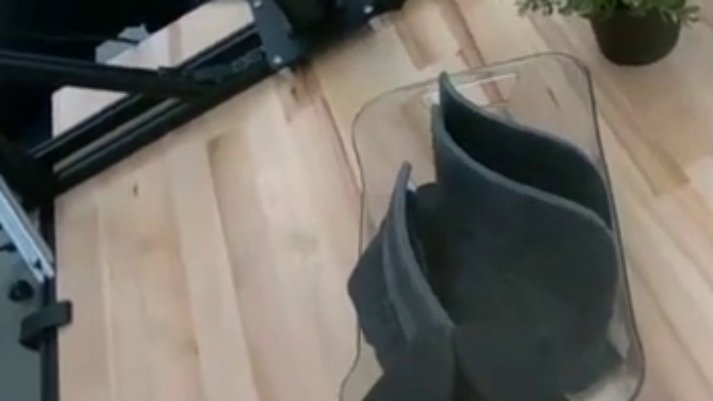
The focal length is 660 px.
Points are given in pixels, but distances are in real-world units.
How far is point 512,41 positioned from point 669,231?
0.244 metres

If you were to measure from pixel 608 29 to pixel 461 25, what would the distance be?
0.553 ft

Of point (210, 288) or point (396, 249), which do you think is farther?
point (210, 288)

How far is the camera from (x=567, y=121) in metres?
0.549

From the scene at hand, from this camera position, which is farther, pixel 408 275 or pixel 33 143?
pixel 33 143

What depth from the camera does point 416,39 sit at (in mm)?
672

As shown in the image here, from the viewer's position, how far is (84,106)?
0.822 metres

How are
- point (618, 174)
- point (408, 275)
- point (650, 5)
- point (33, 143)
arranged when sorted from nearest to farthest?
point (408, 275)
point (650, 5)
point (618, 174)
point (33, 143)

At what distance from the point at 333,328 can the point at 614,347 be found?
0.723ft

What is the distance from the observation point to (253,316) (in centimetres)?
57.1

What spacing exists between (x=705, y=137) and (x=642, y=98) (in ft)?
0.205

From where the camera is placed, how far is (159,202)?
696 millimetres

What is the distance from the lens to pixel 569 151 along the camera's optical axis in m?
0.367

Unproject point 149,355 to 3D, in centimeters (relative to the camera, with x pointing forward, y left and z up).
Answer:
(59.3, 18.5, -13.9)

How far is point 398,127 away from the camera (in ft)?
2.033

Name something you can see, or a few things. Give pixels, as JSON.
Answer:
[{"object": "clear bin", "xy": [549, 92]}]

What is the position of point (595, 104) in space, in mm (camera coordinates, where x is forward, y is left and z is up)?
(547, -200, 79)

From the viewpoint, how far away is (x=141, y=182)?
28.57 inches
